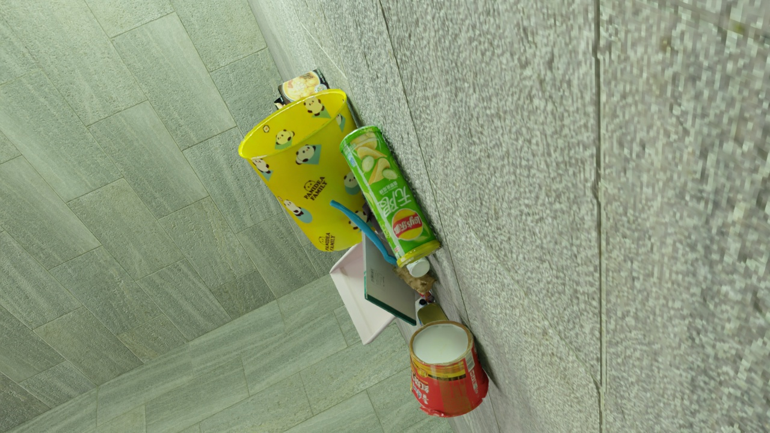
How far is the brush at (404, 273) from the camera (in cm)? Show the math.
Edge pixels: (330, 204), (431, 287)
Real size parallel to the image plane ≈ 24.0 cm
Size in pixels = sqrt((431 - 330)^2 + (287 - 204)^2) = 131 px
Focal length ≈ 550 px
Depth = focal length * real size / size in pixels = 550 * 24.0 / 131 = 100.8 cm
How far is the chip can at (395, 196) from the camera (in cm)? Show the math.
Edge pixels: (354, 131), (421, 259)
Real size parallel to the image plane ≈ 22.1 cm
Size in pixels = sqrt((421 - 354)^2 + (259 - 131)^2) = 144 px
Depth = focal length * real size / size in pixels = 550 * 22.1 / 144 = 84.4 cm
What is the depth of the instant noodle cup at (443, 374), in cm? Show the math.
Edge pixels: (448, 320), (448, 417)
Real size parallel to the image plane ≈ 16.7 cm
Size in pixels = 417 - 320 = 97 px
Depth = focal length * real size / size in pixels = 550 * 16.7 / 97 = 94.7 cm
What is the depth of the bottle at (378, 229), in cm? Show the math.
Edge pixels: (363, 207), (431, 269)
Real size parallel to the image plane ≈ 16.4 cm
Size in pixels = sqrt((431 - 363)^2 + (269 - 207)^2) = 92 px
Depth = focal length * real size / size in pixels = 550 * 16.4 / 92 = 98.0 cm
